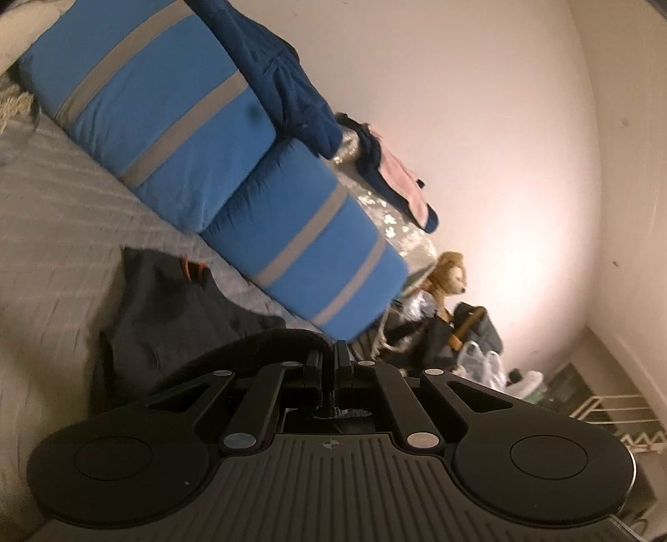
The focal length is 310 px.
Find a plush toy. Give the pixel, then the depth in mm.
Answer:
[450, 275], 1207 mm

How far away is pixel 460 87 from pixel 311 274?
89.0 cm

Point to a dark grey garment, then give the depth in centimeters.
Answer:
[167, 317], 36.2 centimeters

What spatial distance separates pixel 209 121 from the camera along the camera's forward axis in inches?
19.71

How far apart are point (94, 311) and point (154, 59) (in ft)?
1.427

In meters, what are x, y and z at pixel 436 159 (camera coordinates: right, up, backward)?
(0.405, 0.450, -1.069)

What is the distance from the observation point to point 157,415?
63 millimetres

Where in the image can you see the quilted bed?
(54, 217)

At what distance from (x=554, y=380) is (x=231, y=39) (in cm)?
462.9

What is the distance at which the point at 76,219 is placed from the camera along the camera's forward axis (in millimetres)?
332

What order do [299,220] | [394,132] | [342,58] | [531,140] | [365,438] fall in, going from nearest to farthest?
[365,438] → [299,220] → [342,58] → [394,132] → [531,140]

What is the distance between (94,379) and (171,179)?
0.400 metres

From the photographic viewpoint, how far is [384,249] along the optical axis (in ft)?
2.847

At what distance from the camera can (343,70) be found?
807 mm

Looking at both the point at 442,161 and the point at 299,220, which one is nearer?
the point at 299,220

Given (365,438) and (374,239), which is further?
(374,239)

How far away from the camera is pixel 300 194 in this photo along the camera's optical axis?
0.666 metres

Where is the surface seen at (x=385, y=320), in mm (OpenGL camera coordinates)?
(174, -130, -944)

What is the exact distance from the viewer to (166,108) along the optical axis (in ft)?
1.434

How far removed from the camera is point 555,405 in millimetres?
3064
